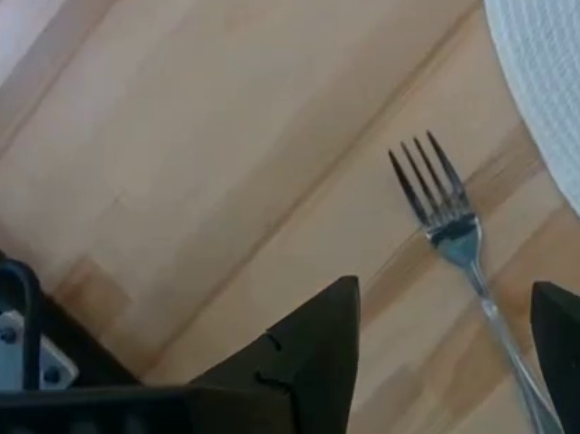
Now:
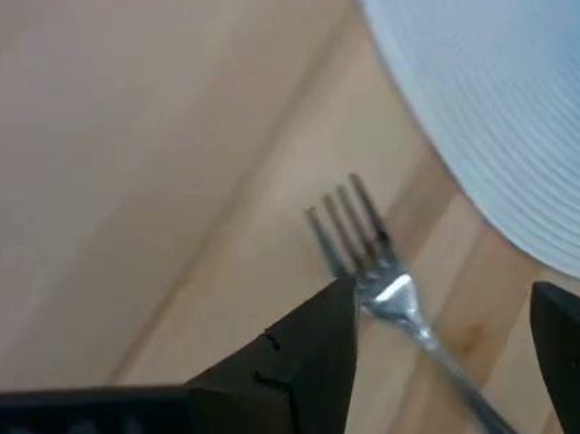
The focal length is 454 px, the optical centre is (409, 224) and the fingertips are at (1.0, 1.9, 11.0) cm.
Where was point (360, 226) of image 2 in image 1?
[439, 181]
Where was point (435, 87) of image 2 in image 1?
[537, 71]
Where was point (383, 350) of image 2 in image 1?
[443, 287]
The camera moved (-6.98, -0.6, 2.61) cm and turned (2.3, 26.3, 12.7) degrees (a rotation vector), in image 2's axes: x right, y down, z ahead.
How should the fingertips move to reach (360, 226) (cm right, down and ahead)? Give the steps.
In image 1: (439, 181)
Lens distortion: small
Corrected for the turn = (439, 181) rotated by (-2.3, -26.3, -12.7) degrees = (213, 215)
Parallax in x = 213 - 360 = -147 px
Pixels from centre = 213 - 409 = -196 px
Depth = (focal length * move right - pixels from centre * move ahead) / parallax = (454 * (-6.98) - (-196) * 2.61) / (-147) = (-3168.92 - (-511.56)) / (-147) = -2657.36 / (-147) = 18.1 cm
Right of the camera = (x - centre x) * depth / focal length = (360 - 409) * 18.1 / 454 = -2.0 cm
Down from the camera = (y - centre y) * depth / focal length = (226 - 224) * 18.1 / 454 = 0.1 cm
Offset = (right, down, depth) - fingertips = (-2.0, 0.1, 18.1) - (1.0, 1.9, 11.0) = (-3.0, -1.8, 7.1) cm
Between the fingers? no
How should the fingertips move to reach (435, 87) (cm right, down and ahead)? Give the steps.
In image 1: (537, 71)
Lens distortion: small
Corrected for the turn = (537, 71) rotated by (-2.3, -26.3, -12.7) degrees = (291, 91)
Parallax in x = 291 - 435 = -144 px
Pixels from centre = 291 - 409 = -118 px
Depth = (focal length * move right - pixels from centre * move ahead) / parallax = (454 * (-6.98) - (-118) * 2.61) / (-144) = (-3168.92 - (-307.98)) / (-144) = -2860.94 / (-144) = 19.9 cm
Right of the camera = (x - centre x) * depth / focal length = (435 - 409) * 19.9 / 454 = 1.1 cm
Down from the camera = (y - centre y) * depth / focal length = (87 - 224) * 19.9 / 454 = -6.0 cm
Offset = (right, down, depth) - fingertips = (1.1, -6.0, 19.9) - (1.0, 1.9, 11.0) = (0.1, -7.9, 8.9) cm
Between the fingers? no
